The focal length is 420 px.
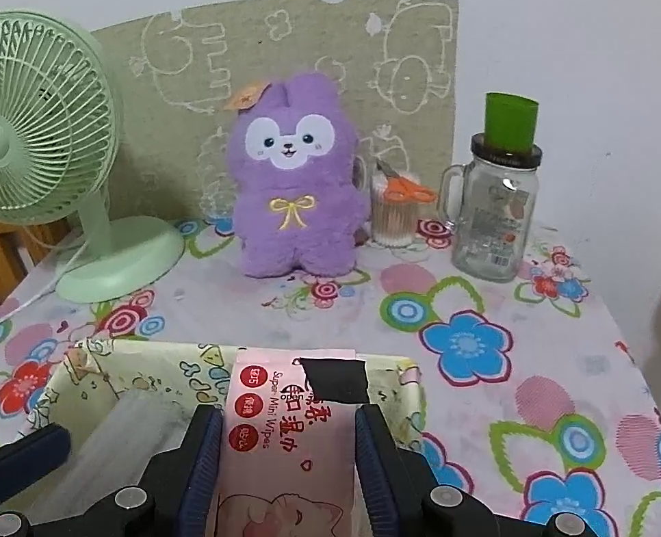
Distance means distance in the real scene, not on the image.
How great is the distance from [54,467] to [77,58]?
0.979ft

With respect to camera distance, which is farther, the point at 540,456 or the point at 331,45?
the point at 331,45

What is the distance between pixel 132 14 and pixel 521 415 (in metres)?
0.58

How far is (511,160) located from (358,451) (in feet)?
1.07

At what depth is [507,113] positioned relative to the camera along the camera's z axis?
0.34 m

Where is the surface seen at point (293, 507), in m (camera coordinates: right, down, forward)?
(-0.009, 0.064, 0.100)

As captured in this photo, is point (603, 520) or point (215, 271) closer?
point (603, 520)

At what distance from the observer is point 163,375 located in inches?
8.53

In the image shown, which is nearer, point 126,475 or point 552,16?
point 126,475

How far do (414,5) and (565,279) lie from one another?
34.5 centimetres

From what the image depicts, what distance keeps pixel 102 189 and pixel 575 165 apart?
0.59 m

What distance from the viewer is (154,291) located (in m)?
0.42

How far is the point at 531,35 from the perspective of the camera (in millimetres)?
402

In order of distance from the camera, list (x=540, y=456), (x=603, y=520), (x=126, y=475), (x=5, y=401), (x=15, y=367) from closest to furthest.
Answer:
(x=126, y=475) → (x=603, y=520) → (x=540, y=456) → (x=5, y=401) → (x=15, y=367)

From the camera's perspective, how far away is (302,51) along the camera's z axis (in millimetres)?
437

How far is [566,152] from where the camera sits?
1.561 feet

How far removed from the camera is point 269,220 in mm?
407

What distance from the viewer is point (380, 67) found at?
1.455ft

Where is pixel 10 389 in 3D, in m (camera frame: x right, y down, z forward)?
(-0.300, 0.108, 0.300)

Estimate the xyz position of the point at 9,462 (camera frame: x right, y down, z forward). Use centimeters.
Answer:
(-11.1, 6.5, 10.3)

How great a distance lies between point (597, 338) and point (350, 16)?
420 mm

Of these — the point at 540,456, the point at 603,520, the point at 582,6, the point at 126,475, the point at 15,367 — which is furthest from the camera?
the point at 582,6

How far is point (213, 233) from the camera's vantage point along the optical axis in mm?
521
